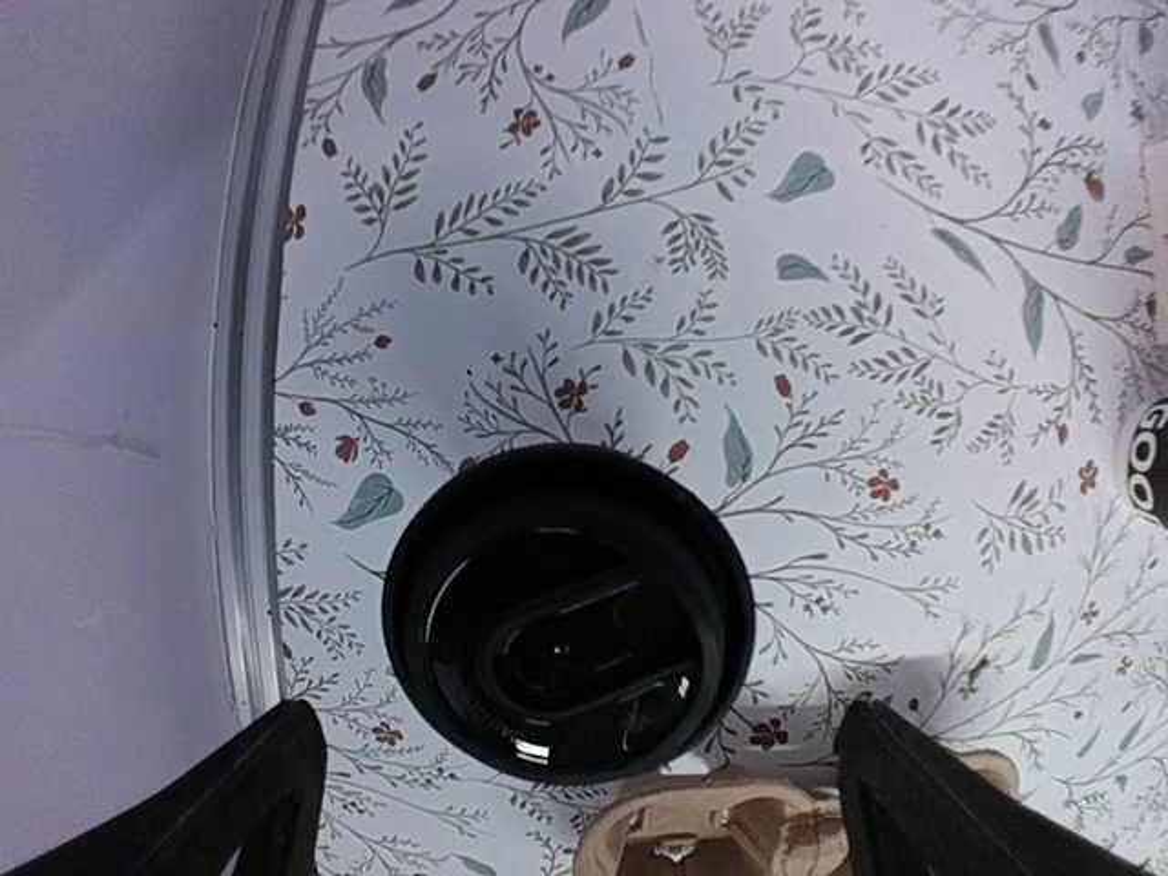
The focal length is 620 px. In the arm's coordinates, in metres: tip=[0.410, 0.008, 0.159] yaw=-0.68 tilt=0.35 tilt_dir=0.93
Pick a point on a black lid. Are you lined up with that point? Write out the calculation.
Black lid: at (570, 610)
Spot straight below the gripper: (583, 653)
Error right in the image: about -0.002 m
Error up in the image: about 0.012 m
Image right, in the arm's axes = (cos(yaw), sin(yaw)) = (cos(-0.68), sin(-0.68)) = (0.778, -0.629)
Image up, in the arm's axes = (-sin(yaw), cos(yaw)) = (0.629, 0.778)
Move = error right * image right + error up * image up = -0.002 * (0.778, -0.629) + 0.012 * (0.629, 0.778) = (0.006, 0.011) m
Target = tip + move = (0.410, 0.008) + (0.006, 0.011) = (0.416, 0.019) m
Distance to move = sqrt(0.006^2 + 0.011^2) = 0.013 m
Lined up (within 0.02 m)? 0.013 < 0.02, so yes
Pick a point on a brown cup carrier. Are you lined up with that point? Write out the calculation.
Brown cup carrier: at (727, 822)
Spot straight below the gripper: (583, 653)
Error right in the image: about 0.071 m
Error up in the image: about -0.161 m
Image right, in the arm's axes = (cos(yaw), sin(yaw)) = (cos(-0.68), sin(-0.68)) = (0.778, -0.629)
Image up, in the arm's axes = (-sin(yaw), cos(yaw)) = (0.629, 0.778)
Move = error right * image right + error up * image up = 0.071 * (0.778, -0.629) + (-0.161) * (0.629, 0.778) = (-0.046, -0.170) m
Target = tip + move = (0.410, 0.008) + (-0.046, -0.170) = (0.364, -0.162) m
Distance to move = sqrt((-0.046)^2 + (-0.170)^2) = 0.176 m
Lined up (within 0.02 m)? 0.176 >= 0.02, so no
